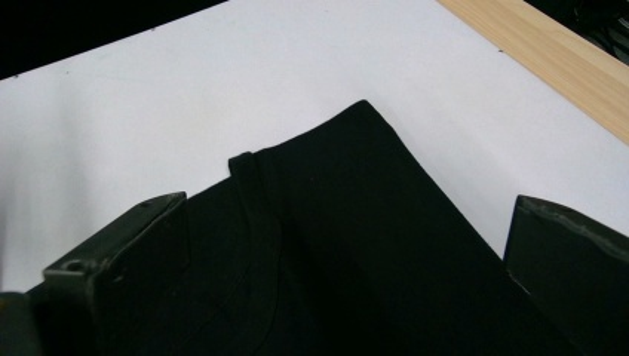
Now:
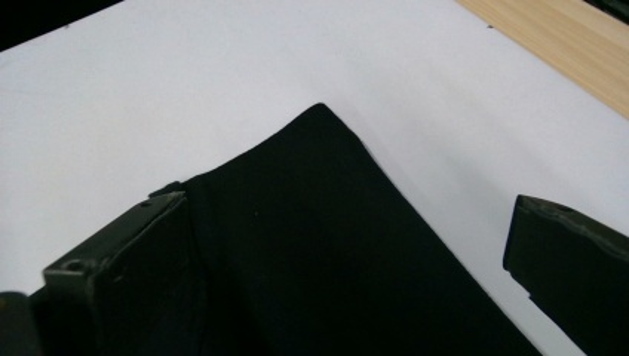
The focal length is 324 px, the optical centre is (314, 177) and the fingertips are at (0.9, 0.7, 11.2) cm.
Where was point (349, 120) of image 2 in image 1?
[385, 115]
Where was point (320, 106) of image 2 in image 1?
[364, 102]
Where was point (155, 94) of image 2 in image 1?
[227, 85]
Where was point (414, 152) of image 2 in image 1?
[436, 142]
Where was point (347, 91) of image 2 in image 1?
[384, 93]
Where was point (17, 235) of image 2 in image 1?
[120, 185]
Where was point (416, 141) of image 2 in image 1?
[437, 135]
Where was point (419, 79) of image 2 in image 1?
[441, 87]
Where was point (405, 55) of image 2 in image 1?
[431, 69]
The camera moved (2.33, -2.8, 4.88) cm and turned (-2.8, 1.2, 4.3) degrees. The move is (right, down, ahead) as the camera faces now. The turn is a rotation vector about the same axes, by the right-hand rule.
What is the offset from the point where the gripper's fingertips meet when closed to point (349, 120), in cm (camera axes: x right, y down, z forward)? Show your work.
In image 1: (385, 115)
Lens distortion: small
Without the rotation = (385, 115) rotated by (2.8, -1.2, -4.3) degrees = (373, 94)
Shift in y = 94 - 120 = -26 px
Pixels from centre = 94 - 177 = -83 px
Depth = (focal length * move down - pixels from centre * move ahead) / shift = (324 * (-2.8) - (-83) * 4.88) / (-26) = (-907.2 - (-405.04)) / (-26) = -502.16 / (-26) = 19.3 cm
Right of the camera = (x - centre x) * depth / focal length = (349 - 314) * 19.3 / 324 = 2.1 cm
Down from the camera = (y - centre y) * depth / focal length = (120 - 177) * 19.3 / 324 = -3.4 cm
Offset = (right, down, depth) - fingertips = (2.1, -3.4, 19.3) - (0.9, 0.7, 11.2) = (1.2, -4.1, 8.1) cm
Would the fingertips close on that exact spot? no
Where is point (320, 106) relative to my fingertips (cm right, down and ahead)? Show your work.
In image 1: (364, 102)
Lens distortion: small
Without the rotation = (364, 102) rotated by (2.8, -1.2, -4.3) degrees = (351, 82)
Shift in x = 351 - 320 = 31 px
Pixels from centre = 351 - 314 = 37 px
Depth = (focal length * move right - pixels from centre * move ahead) / shift = (324 * 2.33 - 37 * 4.88) / 31 = (754.92 - 180.56) / 31 = 574.36 / 31 = 18.5 cm
Right of the camera = (x - centre x) * depth / focal length = (320 - 314) * 18.5 / 324 = 0.3 cm
Down from the camera = (y - centre y) * depth / focal length = (106 - 177) * 18.5 / 324 = -4.1 cm
Offset = (right, down, depth) - fingertips = (0.3, -4.1, 18.5) - (0.9, 0.7, 11.2) = (-0.6, -4.8, 7.3) cm
Would the fingertips close on that exact spot? no
